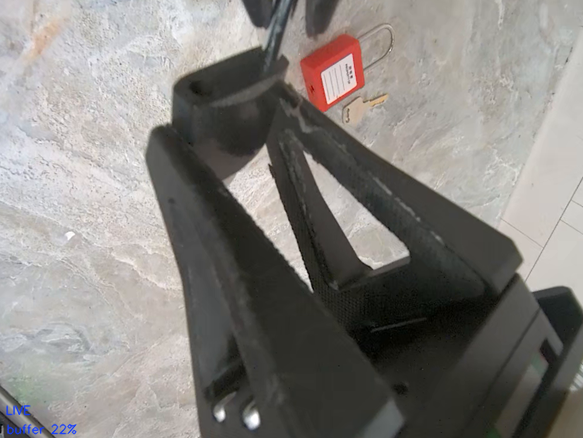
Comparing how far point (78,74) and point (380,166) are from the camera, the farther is point (78,74).
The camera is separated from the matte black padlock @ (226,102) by 89 mm.
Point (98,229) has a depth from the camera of 307 mm.
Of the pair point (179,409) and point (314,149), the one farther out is point (179,409).
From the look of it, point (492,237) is 94 mm from the camera.
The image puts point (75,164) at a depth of 273 mm.
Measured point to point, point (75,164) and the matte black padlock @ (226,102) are 228 mm apart.
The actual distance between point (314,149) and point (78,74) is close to 204 mm.
